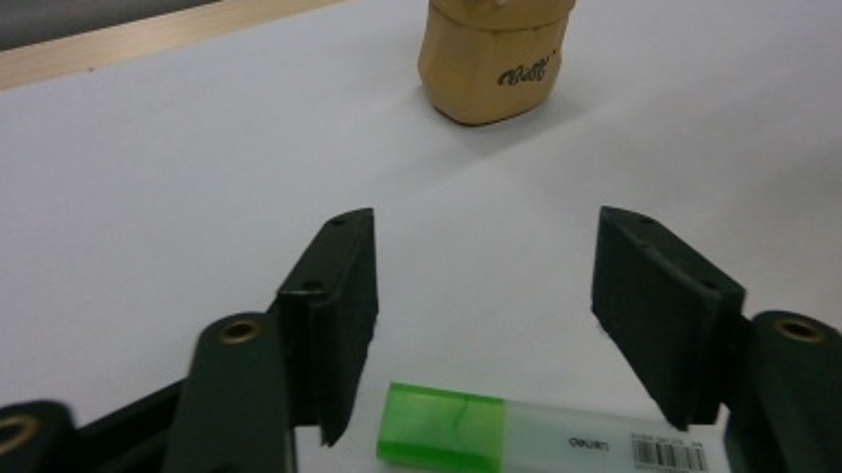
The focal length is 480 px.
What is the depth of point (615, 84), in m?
0.32
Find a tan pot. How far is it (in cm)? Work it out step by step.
Pixel: (490, 44)
Opposite edges: (428, 24), (560, 43)
Size in pixels = sqrt((560 - 428)^2 + (43 - 24)^2) = 133 px
Real size ≈ 7.3 cm
Depth = focal length * real size / size in pixels = 480 * 7.3 / 133 = 26.3 cm
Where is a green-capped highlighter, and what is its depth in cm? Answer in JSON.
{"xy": [449, 432], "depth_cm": 15.2}
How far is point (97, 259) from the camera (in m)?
0.21
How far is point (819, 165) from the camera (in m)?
0.27
